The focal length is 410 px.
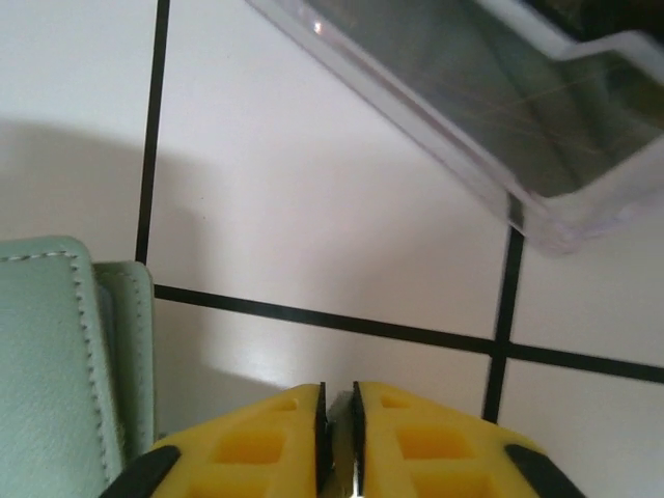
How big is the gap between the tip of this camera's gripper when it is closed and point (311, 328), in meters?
0.022

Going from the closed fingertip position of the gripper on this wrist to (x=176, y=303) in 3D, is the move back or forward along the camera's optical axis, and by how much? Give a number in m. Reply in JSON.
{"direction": "forward", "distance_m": 0.023}

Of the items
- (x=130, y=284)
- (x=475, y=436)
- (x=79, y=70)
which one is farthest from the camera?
(x=79, y=70)

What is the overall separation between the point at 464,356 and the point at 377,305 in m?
0.024

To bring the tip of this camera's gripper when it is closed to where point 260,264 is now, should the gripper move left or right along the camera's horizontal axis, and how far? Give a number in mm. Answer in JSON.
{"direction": "left", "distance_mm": 21}

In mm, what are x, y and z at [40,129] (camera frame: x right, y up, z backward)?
(-89, 38, -124)

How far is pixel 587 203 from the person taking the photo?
92 mm

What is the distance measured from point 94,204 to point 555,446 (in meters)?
0.140

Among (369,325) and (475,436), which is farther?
(369,325)

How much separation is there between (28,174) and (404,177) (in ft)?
0.376

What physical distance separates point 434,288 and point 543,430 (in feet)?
0.137

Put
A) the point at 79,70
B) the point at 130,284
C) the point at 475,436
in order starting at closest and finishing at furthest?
the point at 475,436, the point at 130,284, the point at 79,70

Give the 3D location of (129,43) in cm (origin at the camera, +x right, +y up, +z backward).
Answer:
(-5.8, 6.0, -11.6)

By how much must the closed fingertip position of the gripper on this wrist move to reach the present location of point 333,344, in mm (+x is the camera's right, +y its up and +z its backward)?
(-2, 11, -14)

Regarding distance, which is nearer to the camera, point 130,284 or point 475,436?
point 475,436

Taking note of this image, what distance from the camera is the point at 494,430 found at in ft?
0.219

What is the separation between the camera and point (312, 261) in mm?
107

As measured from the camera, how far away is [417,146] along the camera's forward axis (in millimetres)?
100

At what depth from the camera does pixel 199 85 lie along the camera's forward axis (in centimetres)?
11.2

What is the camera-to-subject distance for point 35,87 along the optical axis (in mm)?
124

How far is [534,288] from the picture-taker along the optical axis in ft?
0.314

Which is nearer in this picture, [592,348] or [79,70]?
[592,348]

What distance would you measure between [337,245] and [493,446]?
58 millimetres

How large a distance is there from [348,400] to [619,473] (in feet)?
0.211

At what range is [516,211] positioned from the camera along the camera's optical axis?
9.6 centimetres

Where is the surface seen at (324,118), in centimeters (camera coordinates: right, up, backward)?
(-0.2, 3.4, -10.5)

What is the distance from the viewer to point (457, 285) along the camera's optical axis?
0.100 metres
